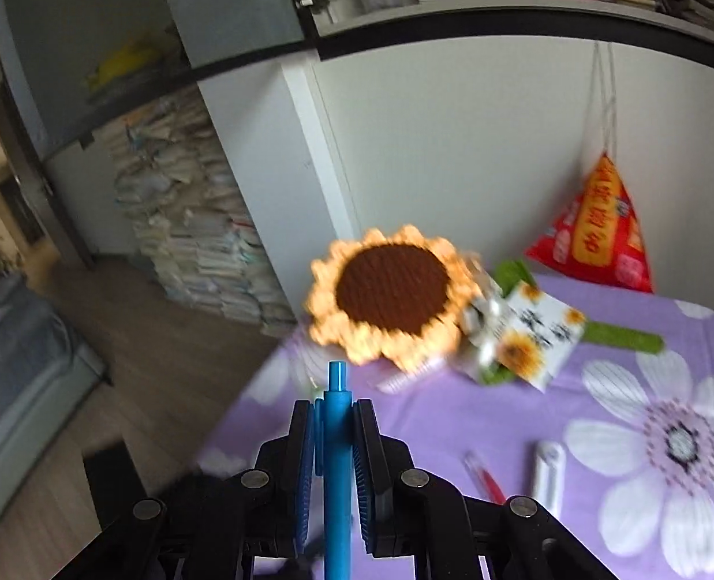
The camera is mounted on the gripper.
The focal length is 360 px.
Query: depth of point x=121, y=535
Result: 46 millimetres
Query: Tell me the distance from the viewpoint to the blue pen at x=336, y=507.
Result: 109 millimetres
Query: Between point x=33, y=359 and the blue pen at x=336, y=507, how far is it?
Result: 1463 millimetres
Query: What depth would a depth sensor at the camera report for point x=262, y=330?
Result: 1304 millimetres
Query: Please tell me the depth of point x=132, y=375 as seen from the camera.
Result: 1262 millimetres
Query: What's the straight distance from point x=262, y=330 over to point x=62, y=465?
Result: 1033 millimetres
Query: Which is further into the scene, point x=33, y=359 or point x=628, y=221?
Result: Point x=33, y=359
